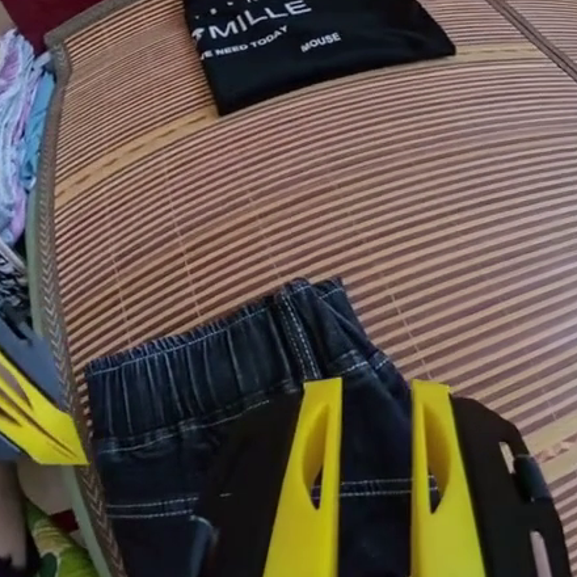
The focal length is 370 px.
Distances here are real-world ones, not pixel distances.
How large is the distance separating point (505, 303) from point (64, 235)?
0.662 metres

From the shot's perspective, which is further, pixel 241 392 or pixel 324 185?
pixel 324 185

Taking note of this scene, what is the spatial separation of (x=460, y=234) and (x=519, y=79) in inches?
15.12

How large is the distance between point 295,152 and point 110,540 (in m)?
0.587

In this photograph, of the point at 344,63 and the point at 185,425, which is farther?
the point at 344,63

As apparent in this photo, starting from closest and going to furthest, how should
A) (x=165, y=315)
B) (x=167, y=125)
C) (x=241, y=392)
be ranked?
(x=241, y=392), (x=165, y=315), (x=167, y=125)

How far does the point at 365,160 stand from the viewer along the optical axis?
0.499m

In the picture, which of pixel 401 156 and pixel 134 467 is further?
pixel 401 156

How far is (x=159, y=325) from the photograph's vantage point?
1.524ft

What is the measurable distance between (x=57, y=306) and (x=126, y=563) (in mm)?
371

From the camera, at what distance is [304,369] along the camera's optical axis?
336 mm

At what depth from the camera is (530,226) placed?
16.05 inches

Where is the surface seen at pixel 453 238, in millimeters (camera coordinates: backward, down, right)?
(-422, -69, 195)

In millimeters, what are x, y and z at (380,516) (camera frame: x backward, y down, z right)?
(-291, 211, 81)

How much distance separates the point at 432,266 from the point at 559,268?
165mm

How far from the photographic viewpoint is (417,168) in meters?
0.479

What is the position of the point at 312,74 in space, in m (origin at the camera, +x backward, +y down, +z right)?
(-0.585, -0.360, 0.023)

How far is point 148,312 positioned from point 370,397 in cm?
30.9

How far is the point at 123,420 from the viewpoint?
1.206 ft

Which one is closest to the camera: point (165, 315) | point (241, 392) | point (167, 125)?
point (241, 392)

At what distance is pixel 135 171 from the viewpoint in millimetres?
593

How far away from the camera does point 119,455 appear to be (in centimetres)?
35.9

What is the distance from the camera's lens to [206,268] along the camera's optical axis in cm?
48.2
